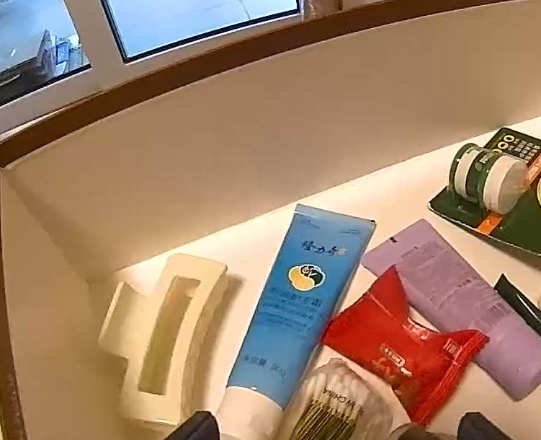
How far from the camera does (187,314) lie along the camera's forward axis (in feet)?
0.81

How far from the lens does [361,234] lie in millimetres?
286

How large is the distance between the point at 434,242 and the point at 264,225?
0.312 ft

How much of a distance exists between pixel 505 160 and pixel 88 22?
1.38 m

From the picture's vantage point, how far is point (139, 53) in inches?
62.42

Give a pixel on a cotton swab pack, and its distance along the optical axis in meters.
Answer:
[328, 415], 0.211 meters

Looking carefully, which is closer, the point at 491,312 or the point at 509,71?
the point at 491,312

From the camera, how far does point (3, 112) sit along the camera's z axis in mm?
1537

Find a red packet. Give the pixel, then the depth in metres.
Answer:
(408, 347), 0.224 metres

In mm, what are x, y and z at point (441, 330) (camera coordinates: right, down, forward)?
(80, 51, 238)

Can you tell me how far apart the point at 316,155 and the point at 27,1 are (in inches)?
98.27

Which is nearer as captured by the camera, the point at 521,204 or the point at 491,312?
the point at 491,312

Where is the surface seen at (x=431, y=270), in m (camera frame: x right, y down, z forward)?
(0.079, 0.024, 0.257)

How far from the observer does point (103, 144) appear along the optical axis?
0.23 meters

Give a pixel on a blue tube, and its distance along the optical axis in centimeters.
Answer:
(292, 299), 25.7 centimeters

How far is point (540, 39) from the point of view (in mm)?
268

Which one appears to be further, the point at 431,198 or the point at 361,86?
the point at 431,198

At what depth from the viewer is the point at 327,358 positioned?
24.7 centimetres

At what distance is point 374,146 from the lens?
0.30 meters

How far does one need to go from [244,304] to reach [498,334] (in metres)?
0.13
